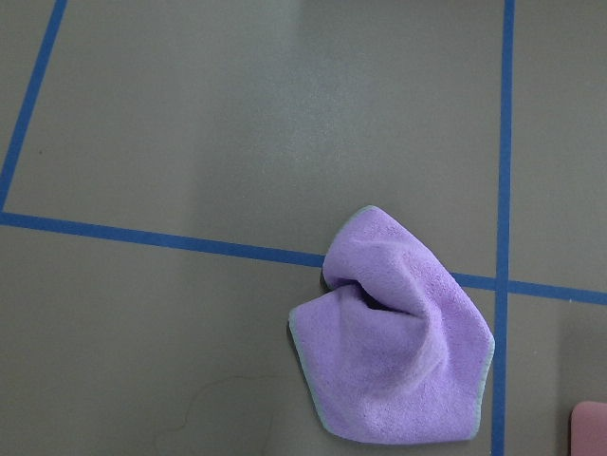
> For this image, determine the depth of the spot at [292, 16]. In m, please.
approx. 0.388m
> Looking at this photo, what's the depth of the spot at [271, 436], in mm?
approx. 313mm
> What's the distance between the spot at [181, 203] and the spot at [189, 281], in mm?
approx. 62mm
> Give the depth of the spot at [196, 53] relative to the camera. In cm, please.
approx. 37.4cm
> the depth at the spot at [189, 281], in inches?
approx. 13.1in
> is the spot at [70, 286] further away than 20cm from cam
yep
